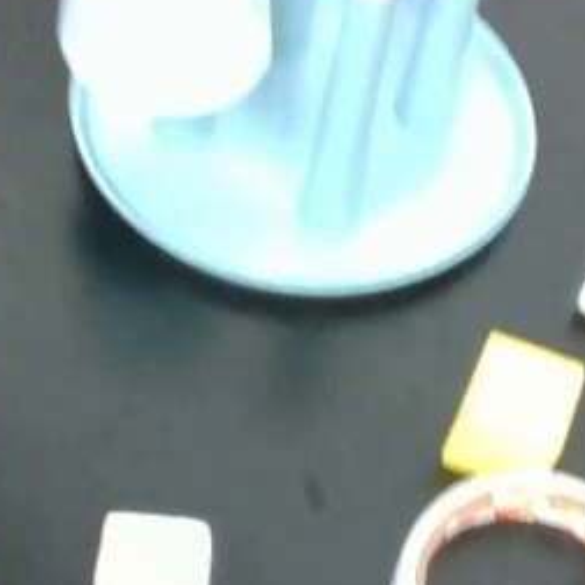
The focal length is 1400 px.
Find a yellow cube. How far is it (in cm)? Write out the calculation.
Location: (518, 407)
Opposite edges: (494, 469), (542, 349)
Size in the image = √((542 − 494)² + (469 − 349)²) = 129 px
Physical size ≈ 4.5 cm
Depth = focal length × physical size ÷ size in the image = 1400 × 4.5 ÷ 129 = 48.8 cm
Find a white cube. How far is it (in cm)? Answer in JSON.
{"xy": [152, 576], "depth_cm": 44.2}
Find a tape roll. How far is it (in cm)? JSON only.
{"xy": [549, 500], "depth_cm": 48.5}
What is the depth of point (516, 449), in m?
0.481
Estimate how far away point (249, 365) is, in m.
0.518
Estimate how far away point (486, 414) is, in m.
0.477
